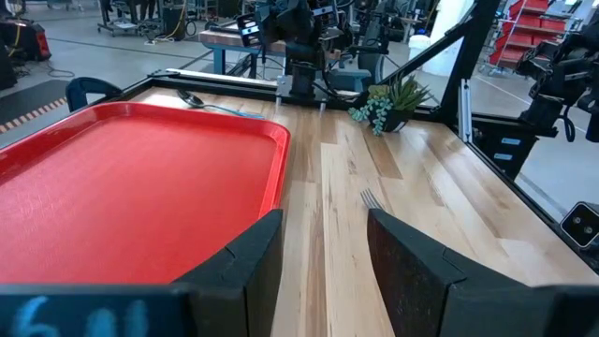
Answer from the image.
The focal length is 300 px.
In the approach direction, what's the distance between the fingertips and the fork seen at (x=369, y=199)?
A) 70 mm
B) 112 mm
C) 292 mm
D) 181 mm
C) 292 mm
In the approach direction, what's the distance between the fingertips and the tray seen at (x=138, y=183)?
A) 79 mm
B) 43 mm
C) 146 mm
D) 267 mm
D) 267 mm
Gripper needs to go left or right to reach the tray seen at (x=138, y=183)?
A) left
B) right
A) left
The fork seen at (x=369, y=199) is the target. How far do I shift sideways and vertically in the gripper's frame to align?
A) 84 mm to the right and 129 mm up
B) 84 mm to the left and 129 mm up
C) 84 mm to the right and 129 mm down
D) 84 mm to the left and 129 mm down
C) 84 mm to the right and 129 mm down
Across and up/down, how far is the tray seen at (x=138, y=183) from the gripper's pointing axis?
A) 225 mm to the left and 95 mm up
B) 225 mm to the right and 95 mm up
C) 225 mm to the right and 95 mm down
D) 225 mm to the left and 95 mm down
D) 225 mm to the left and 95 mm down
